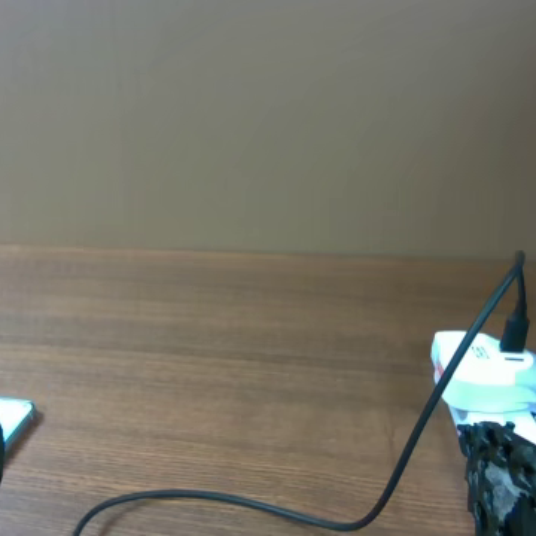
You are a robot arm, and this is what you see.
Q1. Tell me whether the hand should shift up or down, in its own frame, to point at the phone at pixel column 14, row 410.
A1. down

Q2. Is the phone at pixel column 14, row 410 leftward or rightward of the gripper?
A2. left

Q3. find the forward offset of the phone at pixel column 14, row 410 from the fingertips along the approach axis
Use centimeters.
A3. 20.8

